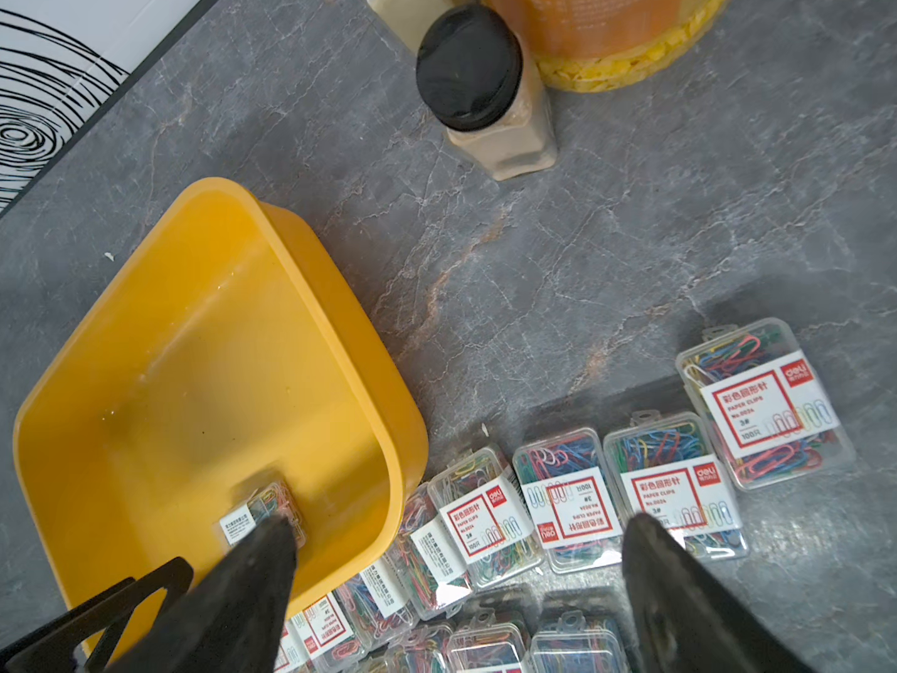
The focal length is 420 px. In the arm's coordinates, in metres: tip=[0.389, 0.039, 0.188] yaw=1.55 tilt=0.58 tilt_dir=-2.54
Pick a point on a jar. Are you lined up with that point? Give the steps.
Jar: pixel (606, 6)
Going straight down, the gripper lands at: (564, 383)
Error right in the image ≈ 0.027 m
Error up in the image ≈ 0.157 m
Image right, in the arm's axes = (cos(yaw), sin(yaw)) = (cos(1.55), sin(1.55)) = (0.021, 1.000)
Image up, in the arm's axes = (-sin(yaw), cos(yaw)) = (-1.000, 0.021)
Move = error right × image right + error up × image up = 0.027 × (0.021, 1.000) + 0.157 × (-1.000, 0.021) = (-0.156, 0.030) m
New position = tip + move = (0.389, 0.039) + (-0.156, 0.030) = (0.233, 0.069) m
Distance to move = √((-0.156)² + 0.030²) = 0.159 m
Lined up (within 0.02 m)? 0.159 ≥ 0.02, so no
